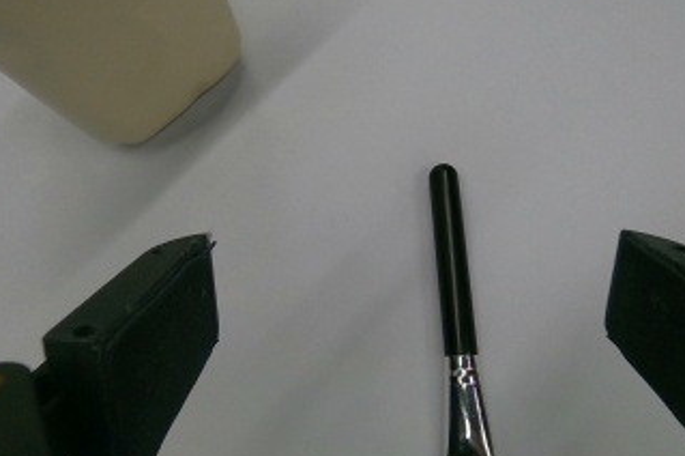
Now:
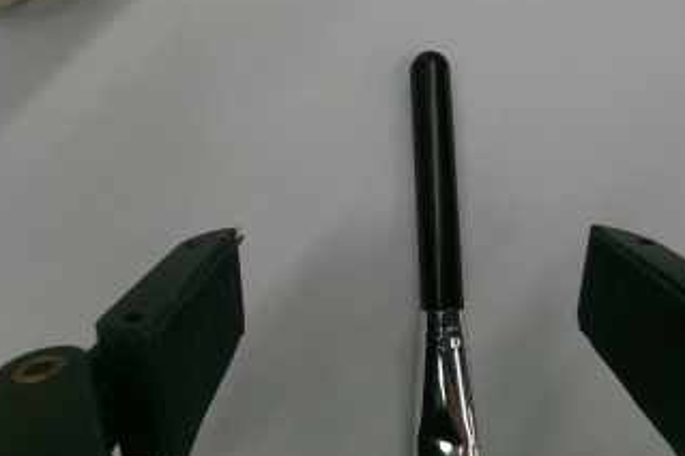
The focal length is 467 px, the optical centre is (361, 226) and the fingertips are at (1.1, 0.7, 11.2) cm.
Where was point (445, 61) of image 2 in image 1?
[455, 171]
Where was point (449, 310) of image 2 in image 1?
[467, 355]
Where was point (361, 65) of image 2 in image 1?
[392, 175]
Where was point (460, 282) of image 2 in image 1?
[474, 333]
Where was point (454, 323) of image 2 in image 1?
[470, 365]
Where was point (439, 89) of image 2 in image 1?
[450, 188]
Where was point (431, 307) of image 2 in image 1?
[452, 353]
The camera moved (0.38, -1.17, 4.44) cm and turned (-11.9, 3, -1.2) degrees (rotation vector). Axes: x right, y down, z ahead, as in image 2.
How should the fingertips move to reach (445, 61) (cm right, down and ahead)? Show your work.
In image 1: (455, 171)
Lens distortion: small
With the camera's turn undone = (455, 171) rotated by (11.9, -3, 1.2) degrees = (436, 72)
Disparity in y = 72 - 61 = 11 px
Pixels from centre = 72 - 226 = -154 px
Depth = (focal length * move down - pixels from centre * move ahead) / disparity = (467 * (-1.17) - (-154) * 4.44) / 11 = (-546.39 - (-683.76)) / 11 = 137.37 / 11 = 12.5 cm
Right of the camera = (x - centre x) * depth / focal length = (445 - 361) * 12.5 / 467 = 2.2 cm
Down from the camera = (y - centre y) * depth / focal length = (61 - 226) * 12.5 / 467 = -4.4 cm
Offset = (right, down, depth) - fingertips = (2.2, -4.4, 12.5) - (1.1, 0.7, 11.2) = (1.1, -5.1, 1.3) cm
If I closed now, would that point be between the fingertips? no
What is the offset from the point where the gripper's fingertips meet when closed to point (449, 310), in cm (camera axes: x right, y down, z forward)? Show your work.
In image 1: (467, 355)
Lens distortion: small
With the camera's turn undone = (467, 355) rotated by (11.9, -3, 1.2) degrees = (437, 256)
Disparity in y = 256 - 310 = -54 px
Pixels from centre = 256 - 226 = 30 px
Depth = (focal length * move down - pixels from centre * move ahead) / disparity = (467 * (-1.17) - 30 * 4.44) / (-54) = (-546.39 - 133.2) / (-54) = -679.59 / (-54) = 12.6 cm
Right of the camera = (x - centre x) * depth / focal length = (449 - 361) * 12.6 / 467 = 2.4 cm
Down from the camera = (y - centre y) * depth / focal length = (310 - 226) * 12.6 / 467 = 2.3 cm
Offset = (right, down, depth) - fingertips = (2.4, 2.3, 12.6) - (1.1, 0.7, 11.2) = (1.3, 1.6, 1.4) cm
If I closed now, would that point be between the fingertips? no
